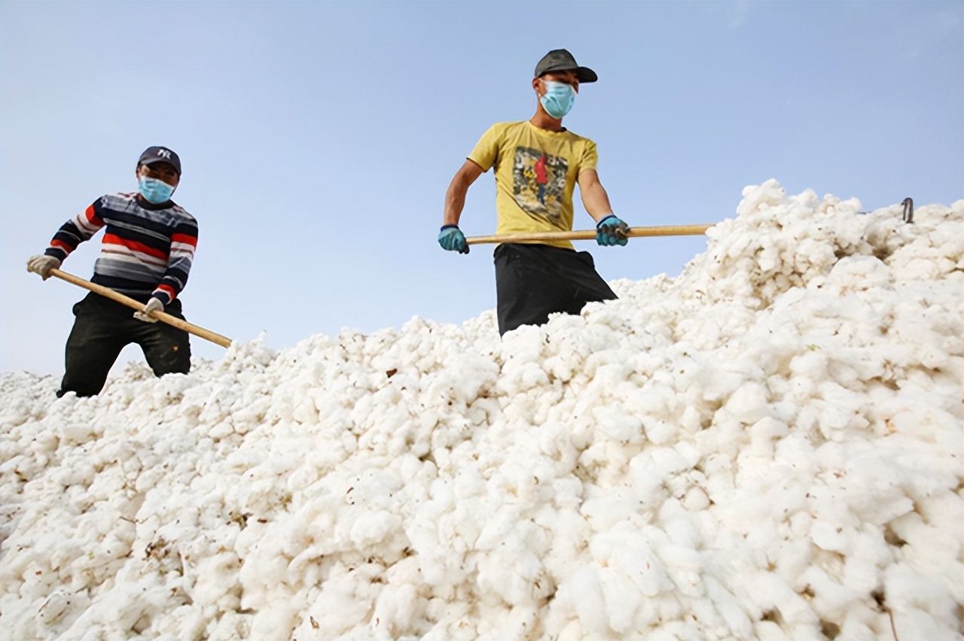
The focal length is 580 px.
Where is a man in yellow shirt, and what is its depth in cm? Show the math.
Location: (539, 202)
Opposite edges: (535, 324), (550, 51)
Apparent span = √((550 − 535)² + (324 − 51)²) = 273 px
True span ≈ 98.9 cm
Depth = focal length × true span ÷ apparent span = 580 × 98.9 ÷ 273 = 210.1 cm
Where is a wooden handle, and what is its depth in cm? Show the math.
Location: (593, 233)
Opposite edges: (465, 241), (715, 223)
Apparent span = √((715 − 465)² + (241 − 223)²) = 251 px
True span ≈ 81.1 cm
Depth = focal length × true span ÷ apparent span = 580 × 81.1 ÷ 251 = 187.4 cm
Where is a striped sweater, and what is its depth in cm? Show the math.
Location: (135, 244)
Opposite edges: (62, 227), (191, 260)
Apparent span = √((191 − 62)² + (260 − 227)²) = 133 px
True span ≈ 58.1 cm
Depth = focal length × true span ÷ apparent span = 580 × 58.1 ÷ 133 = 253.4 cm
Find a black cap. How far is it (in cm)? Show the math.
Location: (564, 65)
Opposite edges: (539, 61), (598, 76)
Apparent span = √((598 − 539)² + (76 − 61)²) = 61 px
True span ≈ 22.7 cm
Depth = focal length × true span ÷ apparent span = 580 × 22.7 ÷ 61 = 215.8 cm
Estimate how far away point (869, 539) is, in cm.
87.3
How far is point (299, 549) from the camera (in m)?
1.025
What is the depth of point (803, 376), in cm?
103.7
